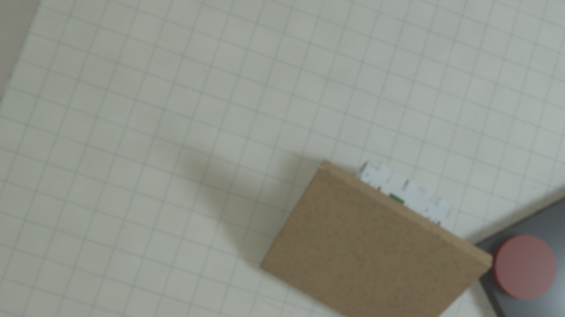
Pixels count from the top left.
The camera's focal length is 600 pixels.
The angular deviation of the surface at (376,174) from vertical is 90°.
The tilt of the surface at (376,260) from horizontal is 47°.
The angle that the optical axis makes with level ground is 79°.
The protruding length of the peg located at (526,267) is 0.008 metres.
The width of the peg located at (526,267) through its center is 0.051 metres.
